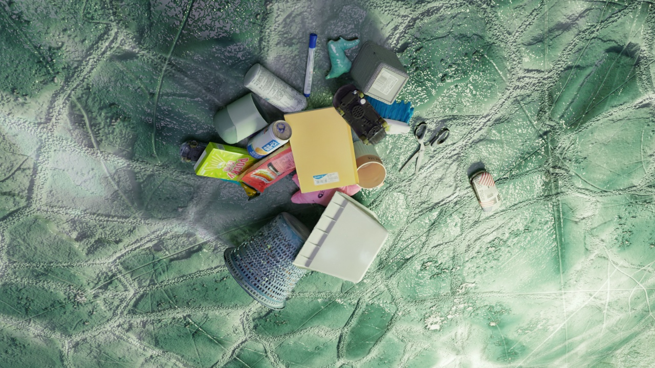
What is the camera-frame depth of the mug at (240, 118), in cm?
107.5
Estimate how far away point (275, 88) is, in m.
1.02
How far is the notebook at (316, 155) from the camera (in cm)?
109.8
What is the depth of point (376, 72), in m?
1.00
